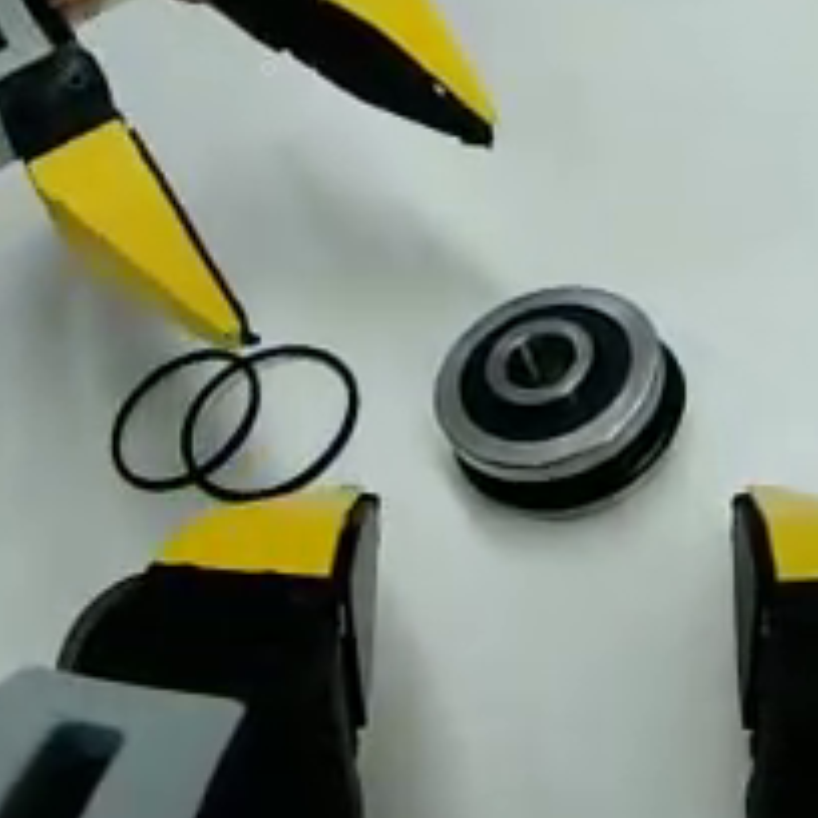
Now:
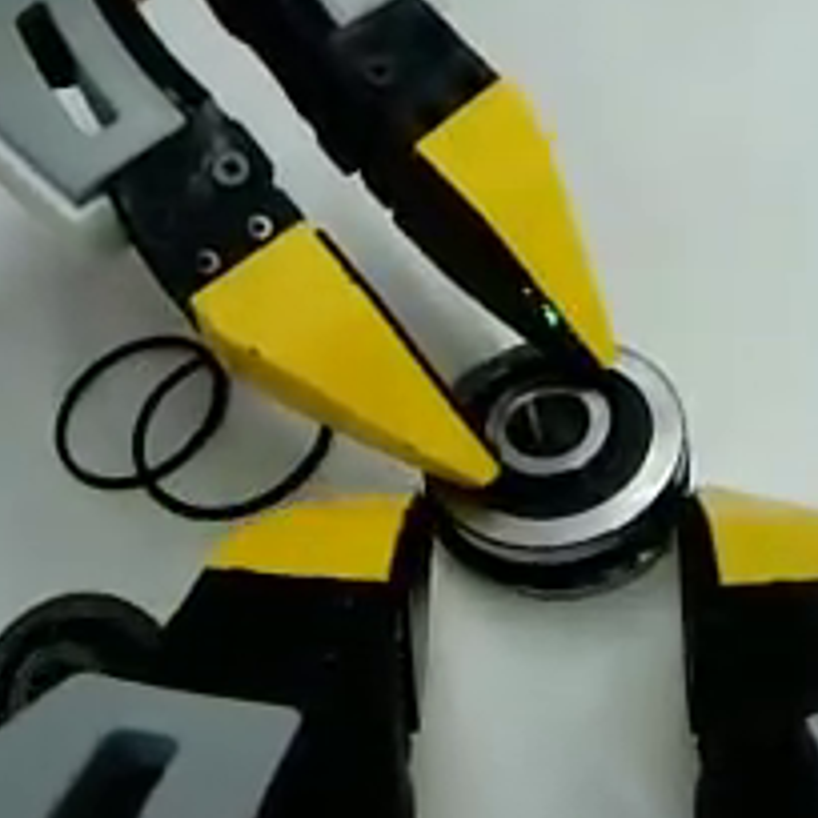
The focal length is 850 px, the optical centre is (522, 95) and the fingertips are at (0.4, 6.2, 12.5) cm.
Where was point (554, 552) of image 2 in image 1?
[551, 469]
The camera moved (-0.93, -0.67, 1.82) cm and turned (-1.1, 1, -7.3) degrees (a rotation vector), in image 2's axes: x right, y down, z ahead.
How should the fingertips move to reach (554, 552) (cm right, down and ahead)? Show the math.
Match in image 1: (551, 469)
Lens distortion: too large to triangulate
Depth by eye ≈ 10.8 cm
Right of the camera ≈ 0.5 cm
Down from the camera ≈ 6.5 cm
From the fingertips = (right, down, depth) − fingertips = (0.5, 6.5, 10.8) − (0.4, 6.2, 12.5) = (0.1, 0.3, -1.7) cm
Would the fingertips close on that exact spot? yes
